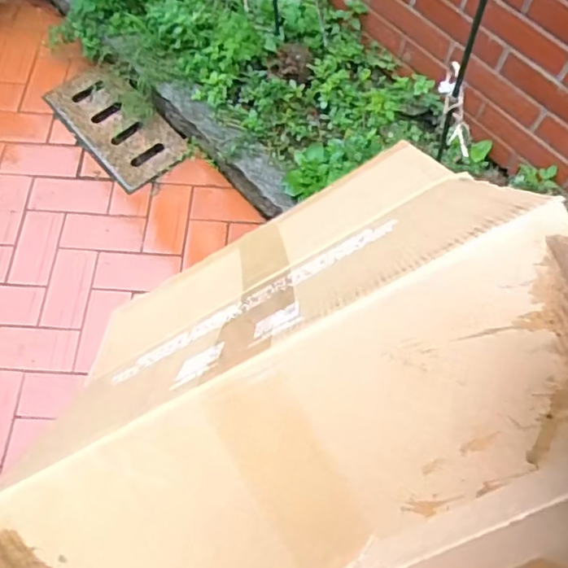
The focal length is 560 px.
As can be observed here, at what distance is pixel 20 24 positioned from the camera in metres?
1.601

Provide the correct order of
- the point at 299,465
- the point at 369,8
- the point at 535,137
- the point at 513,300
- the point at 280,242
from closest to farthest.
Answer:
the point at 513,300 → the point at 299,465 → the point at 280,242 → the point at 535,137 → the point at 369,8

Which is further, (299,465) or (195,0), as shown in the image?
(195,0)

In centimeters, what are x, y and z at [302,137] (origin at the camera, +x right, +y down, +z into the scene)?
(4.4, -35.1, 134.8)

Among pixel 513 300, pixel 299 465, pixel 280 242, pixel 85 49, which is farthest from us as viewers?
pixel 85 49

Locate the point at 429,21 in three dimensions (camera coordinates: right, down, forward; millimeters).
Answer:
(311, -562, 1210)

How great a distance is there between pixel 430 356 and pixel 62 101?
149.2cm

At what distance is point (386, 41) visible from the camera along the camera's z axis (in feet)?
4.355

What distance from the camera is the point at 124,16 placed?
143.1 centimetres

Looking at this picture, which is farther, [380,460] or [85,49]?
[85,49]

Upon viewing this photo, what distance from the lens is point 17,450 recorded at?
115.1 cm

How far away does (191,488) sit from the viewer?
32.5 cm

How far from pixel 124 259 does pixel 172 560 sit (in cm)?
106.7

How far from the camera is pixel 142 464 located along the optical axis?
32.3 cm

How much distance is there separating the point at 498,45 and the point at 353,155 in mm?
356

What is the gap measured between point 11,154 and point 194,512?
4.473ft

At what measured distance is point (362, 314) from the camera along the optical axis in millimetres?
300

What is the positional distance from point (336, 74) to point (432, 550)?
1252 millimetres

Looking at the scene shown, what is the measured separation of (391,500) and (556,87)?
102.1 cm

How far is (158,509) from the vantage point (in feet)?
1.075

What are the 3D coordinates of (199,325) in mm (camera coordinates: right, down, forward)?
(-69, 34, 461)

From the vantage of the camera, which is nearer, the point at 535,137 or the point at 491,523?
the point at 491,523

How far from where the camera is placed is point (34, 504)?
329 millimetres
